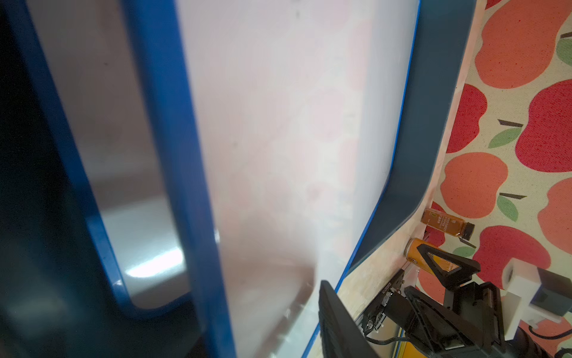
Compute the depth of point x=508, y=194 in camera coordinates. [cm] 52.8 cm.
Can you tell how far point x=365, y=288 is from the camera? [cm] 43.2 cm.
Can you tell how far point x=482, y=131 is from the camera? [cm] 54.1 cm.
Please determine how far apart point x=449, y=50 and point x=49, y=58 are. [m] 0.289 m.
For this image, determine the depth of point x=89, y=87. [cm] 7.8 cm.
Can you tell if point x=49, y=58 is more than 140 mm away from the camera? No.
